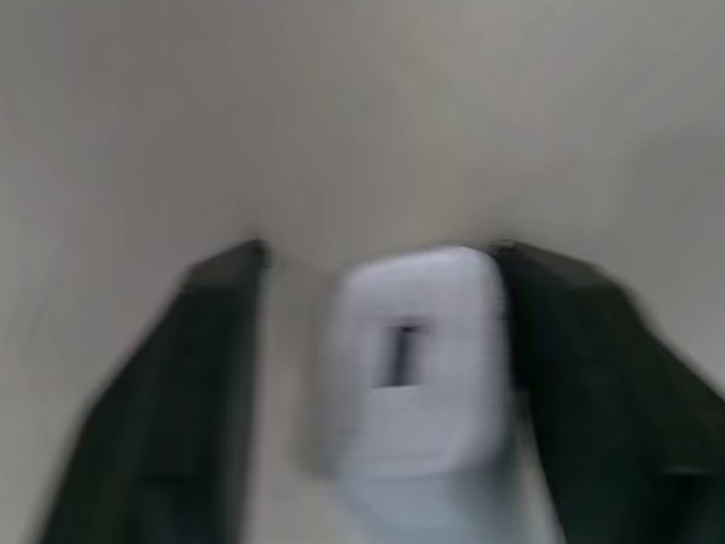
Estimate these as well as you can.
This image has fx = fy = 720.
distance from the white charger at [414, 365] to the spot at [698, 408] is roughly 0.03 m
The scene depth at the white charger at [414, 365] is 0.09 m.
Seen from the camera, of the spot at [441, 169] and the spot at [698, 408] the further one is the spot at [441, 169].
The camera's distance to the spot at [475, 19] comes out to 0.09 m.
